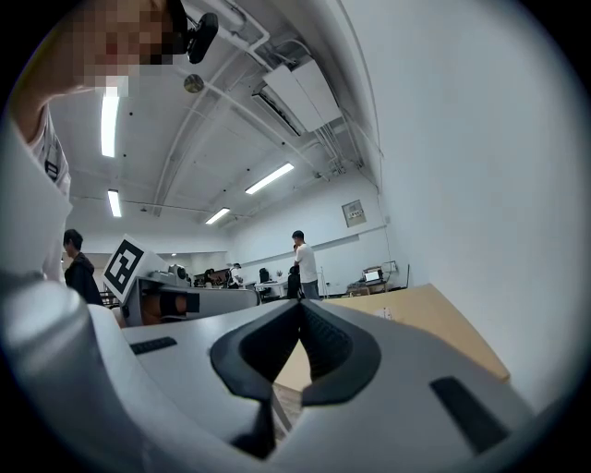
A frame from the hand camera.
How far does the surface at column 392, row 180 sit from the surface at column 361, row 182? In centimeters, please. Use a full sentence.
A string stretched from the surface at column 361, row 182 to the surface at column 392, row 180 would measure 177.0 cm.
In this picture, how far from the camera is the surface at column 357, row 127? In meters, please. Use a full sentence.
The z-distance from the camera to the surface at column 357, row 127 is 1.361 m.
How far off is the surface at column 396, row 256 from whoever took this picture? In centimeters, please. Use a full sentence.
The estimated depth of the surface at column 396, row 256 from the camera is 250.9 cm.
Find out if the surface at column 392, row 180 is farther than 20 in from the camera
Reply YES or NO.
YES
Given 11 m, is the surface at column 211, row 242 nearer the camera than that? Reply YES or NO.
YES
